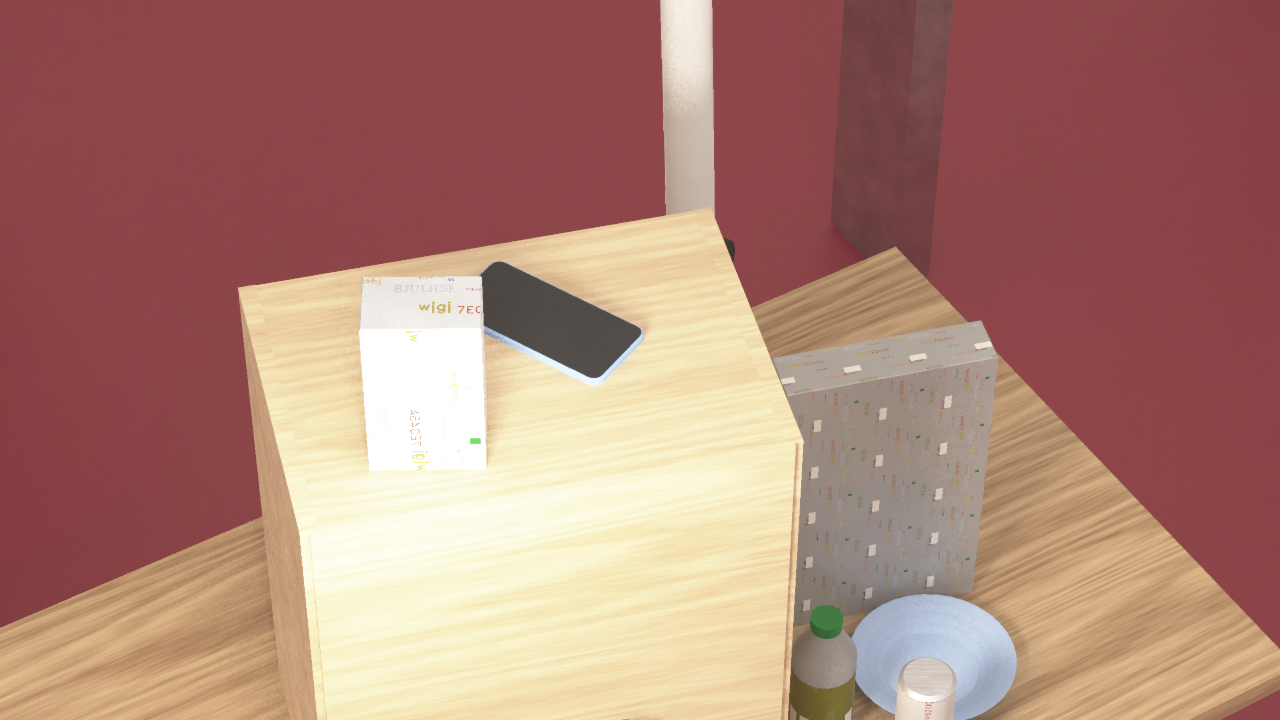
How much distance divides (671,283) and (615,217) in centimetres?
210.8

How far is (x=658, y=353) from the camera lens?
9.559 ft

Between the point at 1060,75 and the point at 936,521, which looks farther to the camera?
the point at 1060,75

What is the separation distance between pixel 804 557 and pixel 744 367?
0.44 metres

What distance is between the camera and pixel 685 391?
9.457 ft

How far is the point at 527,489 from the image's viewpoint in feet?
9.20

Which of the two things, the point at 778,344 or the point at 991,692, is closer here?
the point at 991,692

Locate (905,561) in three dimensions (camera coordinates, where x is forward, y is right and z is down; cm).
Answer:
(334.4, 25.6, 19.4)

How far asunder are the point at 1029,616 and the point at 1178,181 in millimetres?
1875

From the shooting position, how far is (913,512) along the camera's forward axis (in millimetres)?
3296

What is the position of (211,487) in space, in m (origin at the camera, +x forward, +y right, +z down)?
(4.694, -0.579, 0.172)

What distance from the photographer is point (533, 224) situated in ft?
16.61

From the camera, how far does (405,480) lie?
2810 mm

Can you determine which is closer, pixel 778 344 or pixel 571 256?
pixel 571 256

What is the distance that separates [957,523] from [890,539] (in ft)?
0.22

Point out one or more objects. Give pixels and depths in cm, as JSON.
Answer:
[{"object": "plate", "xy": [940, 638], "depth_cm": 335.7}]

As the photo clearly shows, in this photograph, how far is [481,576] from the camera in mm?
2854

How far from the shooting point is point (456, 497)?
2.80 m
